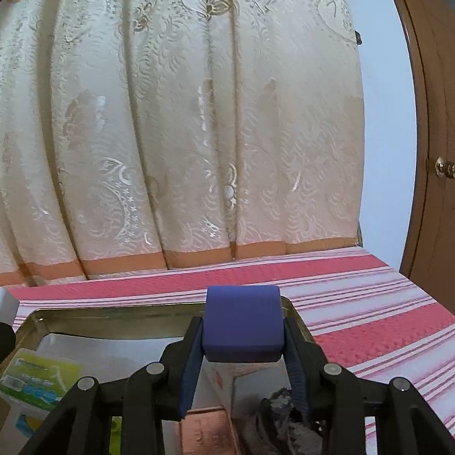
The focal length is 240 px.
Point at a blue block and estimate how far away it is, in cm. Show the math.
Location: (244, 320)
Edge pixels: (203, 324), (283, 323)
Apparent size = √((283 - 203)² + (324 - 323)²) = 80 px
Physical size ≈ 3.8 cm
Depth = focal length × physical size / apparent size = 240 × 3.8 / 80 = 11.4 cm
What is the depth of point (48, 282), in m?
0.342
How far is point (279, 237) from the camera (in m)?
0.406
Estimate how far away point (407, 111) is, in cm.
40.0
